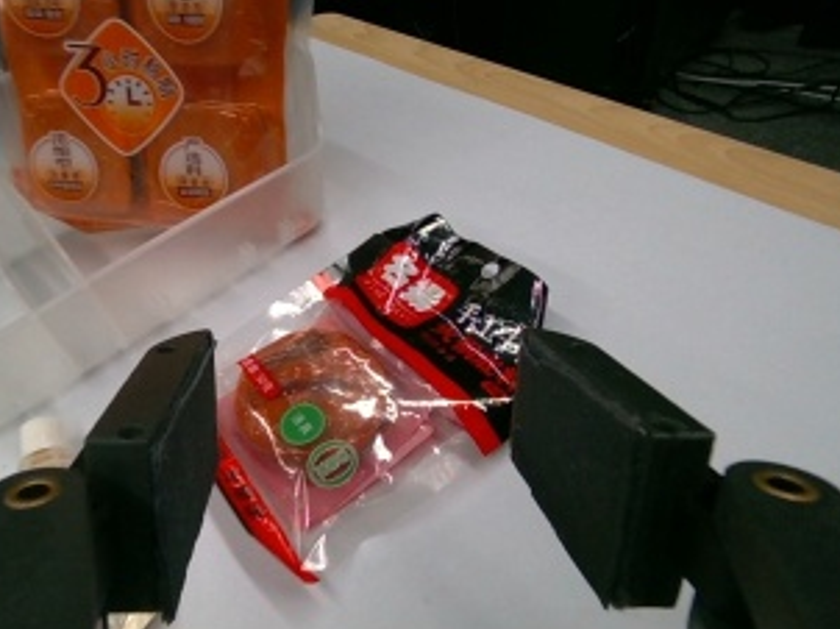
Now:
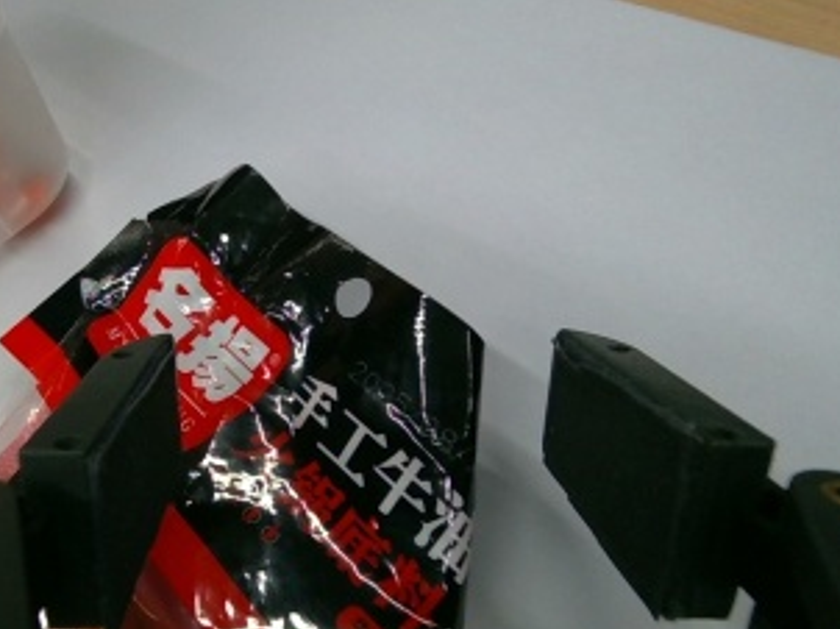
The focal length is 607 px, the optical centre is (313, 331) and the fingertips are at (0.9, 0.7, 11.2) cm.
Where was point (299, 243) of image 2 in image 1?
[463, 248]
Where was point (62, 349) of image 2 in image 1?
[340, 285]
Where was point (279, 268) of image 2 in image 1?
[452, 258]
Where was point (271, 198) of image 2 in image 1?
[448, 228]
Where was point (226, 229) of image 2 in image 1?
[425, 240]
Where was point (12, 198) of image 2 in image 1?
[298, 222]
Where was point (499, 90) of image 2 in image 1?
[562, 194]
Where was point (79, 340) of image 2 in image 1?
[349, 282]
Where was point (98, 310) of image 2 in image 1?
[359, 271]
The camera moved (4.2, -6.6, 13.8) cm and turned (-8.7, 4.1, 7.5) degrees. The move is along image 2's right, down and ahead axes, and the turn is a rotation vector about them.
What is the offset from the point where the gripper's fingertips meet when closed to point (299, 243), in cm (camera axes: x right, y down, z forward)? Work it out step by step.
Match in image 1: (463, 248)
Lens distortion: small
Without the rotation = (463, 248) rotated by (8.7, -4.1, -7.5) degrees = (404, 137)
Disparity in y = 137 - 243 = -106 px
Pixels from centre = 137 - 331 = -194 px
Depth = (focal length * move down - pixels from centre * move ahead) / disparity = (607 * (-6.6) - (-194) * 13.8) / (-106) = (-4006.2 - (-2677.2)) / (-106) = -1329 / (-106) = 12.5 cm
Right of the camera = (x - centre x) * depth / focal length = (299 - 313) * 12.5 / 607 = -0.3 cm
Down from the camera = (y - centre y) * depth / focal length = (243 - 331) * 12.5 / 607 = -1.8 cm
From the fingertips = (right, down, depth) - fingertips = (-0.3, -1.8, 12.5) - (0.9, 0.7, 11.2) = (-1.2, -2.5, 1.3) cm
Would closing now pinch that exact spot? no
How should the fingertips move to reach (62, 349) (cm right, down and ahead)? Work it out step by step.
Match in image 1: (340, 285)
Lens distortion: small
Without the rotation = (340, 285) rotated by (8.7, -4.1, -7.5) degrees = (284, 190)
Disparity in x = 284 - 62 = 222 px
Pixels from centre = 284 - 313 = -29 px
Depth = (focal length * move right - pixels from centre * move ahead) / disparity = (607 * 4.2 - (-29) * 13.8) / 222 = (2549.4 - (-400.2)) / 222 = 2949.6 / 222 = 13.3 cm
Right of the camera = (x - centre x) * depth / focal length = (62 - 313) * 13.3 / 607 = -5.5 cm
Down from the camera = (y - centre y) * depth / focal length = (349 - 331) * 13.3 / 607 = 0.4 cm
From the fingertips = (right, down, depth) - fingertips = (-5.5, 0.4, 13.3) - (0.9, 0.7, 11.2) = (-6.4, -0.3, 2.1) cm
Would closing now pinch that exact spot? no
